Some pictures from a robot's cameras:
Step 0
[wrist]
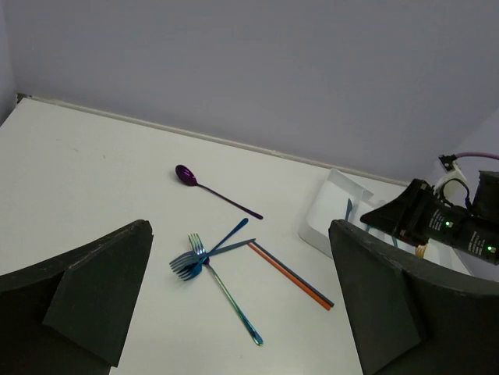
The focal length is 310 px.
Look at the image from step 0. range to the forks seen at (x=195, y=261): 50cm
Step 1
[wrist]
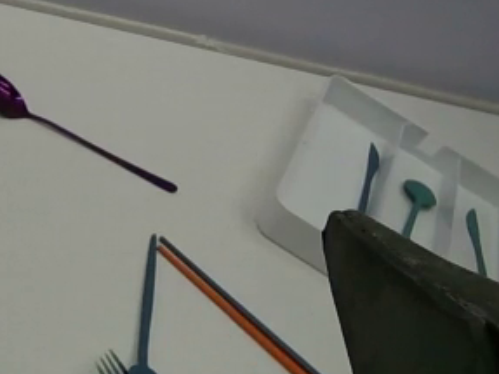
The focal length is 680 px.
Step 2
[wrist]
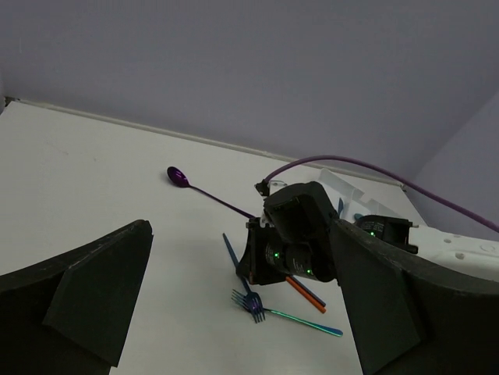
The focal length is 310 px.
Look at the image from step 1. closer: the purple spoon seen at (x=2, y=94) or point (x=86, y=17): the purple spoon seen at (x=2, y=94)
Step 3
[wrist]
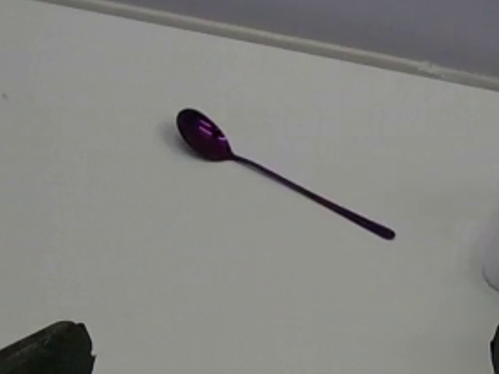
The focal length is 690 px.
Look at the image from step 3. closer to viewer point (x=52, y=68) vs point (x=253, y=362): point (x=253, y=362)
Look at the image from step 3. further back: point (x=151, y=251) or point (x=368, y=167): point (x=368, y=167)
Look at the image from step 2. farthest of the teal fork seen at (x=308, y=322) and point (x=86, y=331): the teal fork seen at (x=308, y=322)
